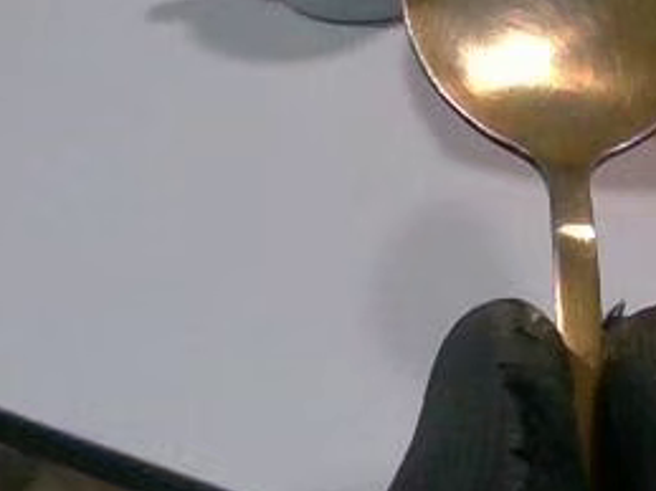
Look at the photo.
Which object, the spot at pixel [604, 158] or the spot at pixel [176, 365], has more distance to the camera?
(A) the spot at pixel [604, 158]
(B) the spot at pixel [176, 365]
Answer: (B)
how far away is the spot at pixel [62, 299] from the camera in this shot
(A) 12.7 inches
(B) 8.7 inches
Answer: (A)
Give me the depth of the spot at pixel [1, 256].
(A) 23.1 inches
(B) 13.5 inches
Answer: (B)
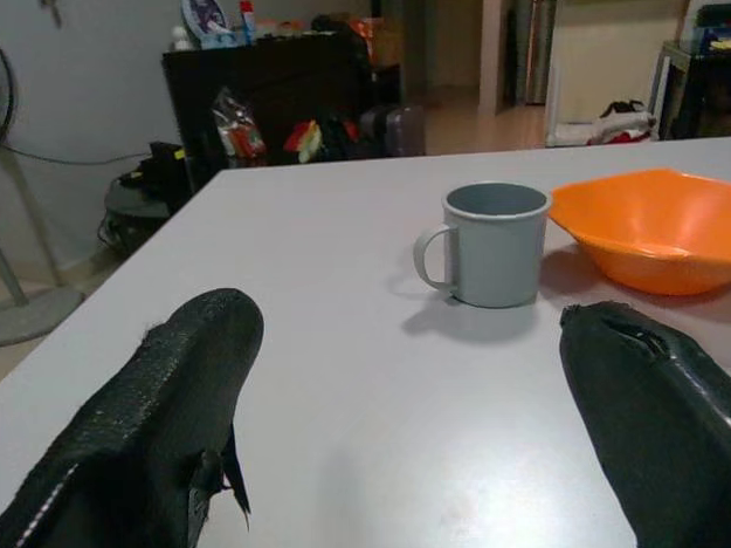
Which object, the spot at pixel [169, 368] or the spot at pixel [433, 301], has more distance to the camera?
(A) the spot at pixel [169, 368]
(B) the spot at pixel [433, 301]
Answer: (B)
how far away is the spot at pixel [549, 287] from the camera in this shot
(A) 30.7 inches
(B) 15.4 inches
(C) 3.9 inches
(D) 7.8 inches
Answer: (B)
Give me the depth of the spot at pixel [509, 452].
(A) 18.0 inches
(B) 32.6 inches
(C) 10.0 inches
(D) 5.5 inches
Answer: (C)
